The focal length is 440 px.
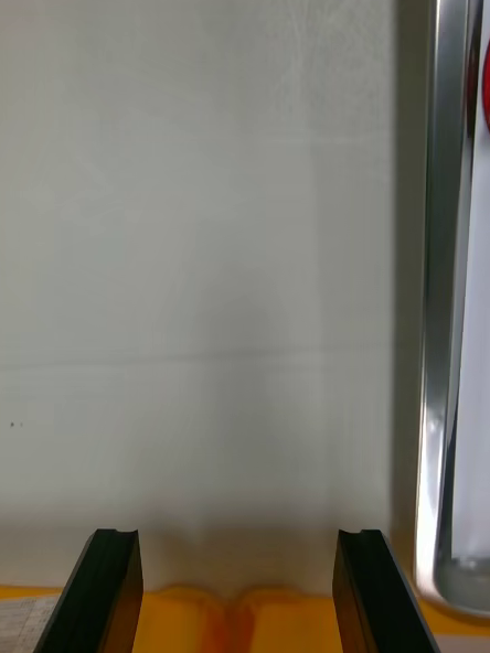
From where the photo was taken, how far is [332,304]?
0.676ft

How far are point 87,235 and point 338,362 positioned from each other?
136 millimetres

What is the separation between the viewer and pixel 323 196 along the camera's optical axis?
0.619ft

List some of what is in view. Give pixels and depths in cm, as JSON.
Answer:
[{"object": "yellow bins", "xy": [237, 641], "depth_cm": 27.0}, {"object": "metal tray", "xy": [440, 311], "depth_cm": 20.2}]

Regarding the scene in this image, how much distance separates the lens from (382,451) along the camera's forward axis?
0.234 meters

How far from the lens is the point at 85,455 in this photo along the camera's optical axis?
0.849 feet

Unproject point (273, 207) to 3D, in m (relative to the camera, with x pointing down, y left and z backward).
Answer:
(-0.052, -0.012, -0.192)

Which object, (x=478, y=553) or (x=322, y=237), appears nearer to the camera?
(x=322, y=237)

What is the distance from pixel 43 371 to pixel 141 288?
0.261 feet

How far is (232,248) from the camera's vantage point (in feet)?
0.661

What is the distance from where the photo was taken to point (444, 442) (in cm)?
21.8

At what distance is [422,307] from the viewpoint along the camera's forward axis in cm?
20.2

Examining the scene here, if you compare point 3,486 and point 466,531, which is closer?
point 466,531

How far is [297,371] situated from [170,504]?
0.121 m

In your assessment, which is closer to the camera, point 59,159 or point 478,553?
point 59,159

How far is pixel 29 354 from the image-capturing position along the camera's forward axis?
0.238 metres

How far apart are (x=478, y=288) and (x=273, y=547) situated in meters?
0.191

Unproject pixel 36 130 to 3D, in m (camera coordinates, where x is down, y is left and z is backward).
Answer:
(-0.087, 0.093, -0.192)
